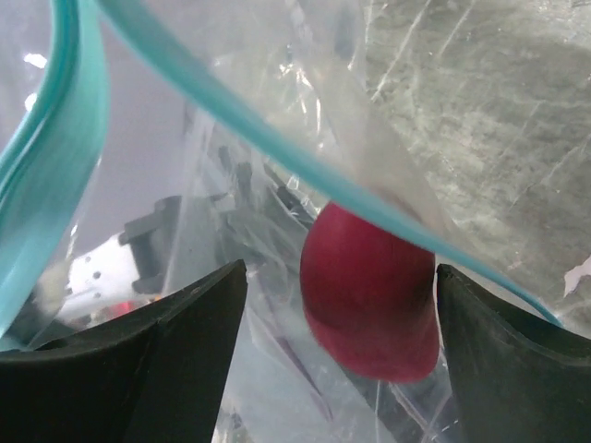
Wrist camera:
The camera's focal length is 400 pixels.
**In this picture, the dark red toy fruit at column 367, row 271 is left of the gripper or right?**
Right, I think.

